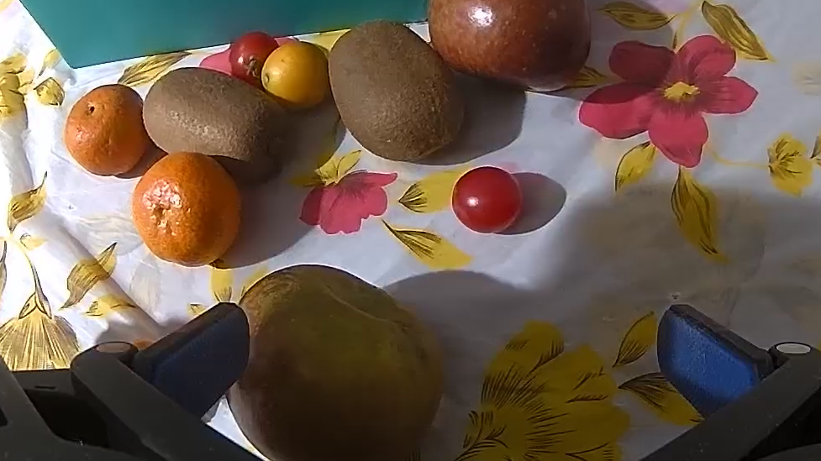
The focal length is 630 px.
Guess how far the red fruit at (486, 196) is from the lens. It's about 23.3 cm away.
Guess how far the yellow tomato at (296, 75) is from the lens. It's about 26.5 cm away.
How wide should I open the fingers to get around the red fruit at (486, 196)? It measures about 2.6 cm.
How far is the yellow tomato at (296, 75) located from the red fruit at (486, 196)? Close to 10.0 cm.
